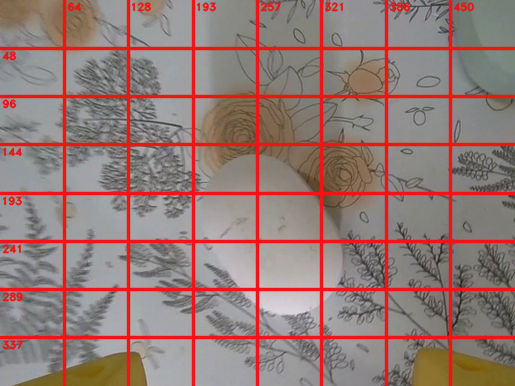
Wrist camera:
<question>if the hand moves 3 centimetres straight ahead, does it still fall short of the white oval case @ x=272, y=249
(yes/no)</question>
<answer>yes</answer>
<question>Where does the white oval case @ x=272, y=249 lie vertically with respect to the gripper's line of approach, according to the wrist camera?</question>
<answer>1.1 centimetres up</answer>
